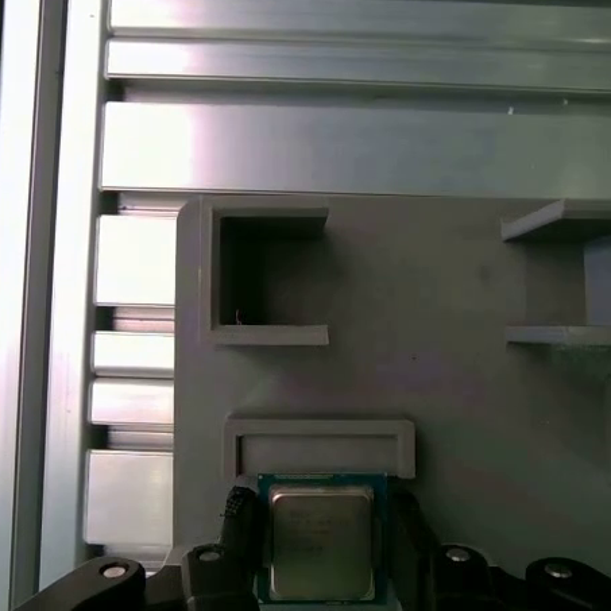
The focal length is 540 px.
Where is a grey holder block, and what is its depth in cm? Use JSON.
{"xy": [606, 260], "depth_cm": 16.4}
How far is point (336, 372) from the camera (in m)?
0.174
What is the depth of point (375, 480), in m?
0.152
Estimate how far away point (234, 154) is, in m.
0.184
